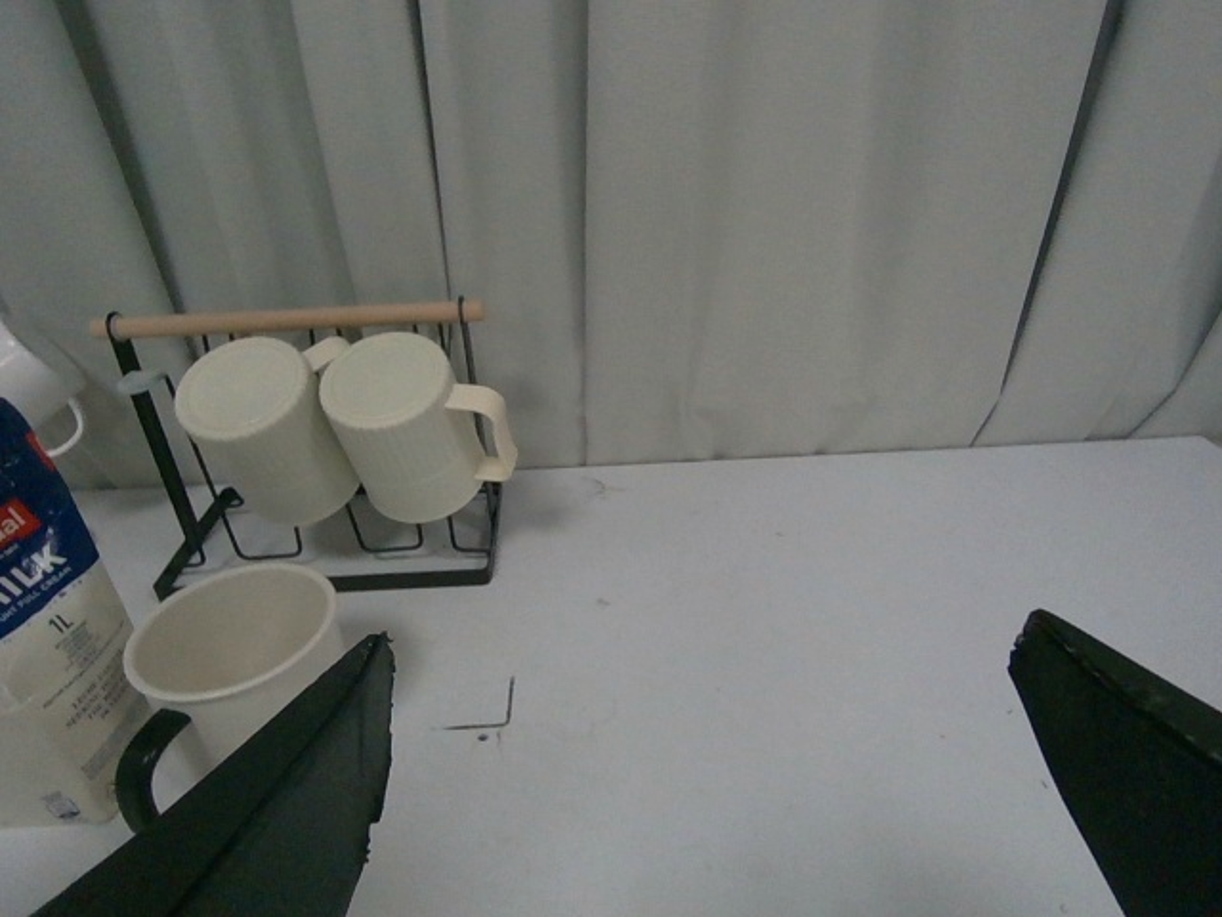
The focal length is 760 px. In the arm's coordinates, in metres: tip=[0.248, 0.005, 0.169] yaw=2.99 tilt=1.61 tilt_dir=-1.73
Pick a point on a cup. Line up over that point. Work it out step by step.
Cup: at (249, 409)
Going straight down, the gripper lands: below the image
Error right in the image ≈ -0.211 m
Error up in the image ≈ 0.308 m
Image right, in the arm's axes = (cos(yaw), sin(yaw)) = (cos(2.99), sin(2.99)) = (-0.989, 0.151)
Image up, in the arm's axes = (-sin(yaw), cos(yaw)) = (-0.151, -0.989)
Move = error right × image right + error up × image up = -0.211 × (-0.989, 0.151) + 0.308 × (-0.151, -0.989) = (0.162, -0.336) m
Goal = tip + move = (0.248, 0.005) + (0.162, -0.336) = (0.410, -0.331) m
Length of the move = √(0.162² + (-0.336)²) = 0.373 m
Lined up before the move (within 0.02 m)? 0.373 ≥ 0.02, so no
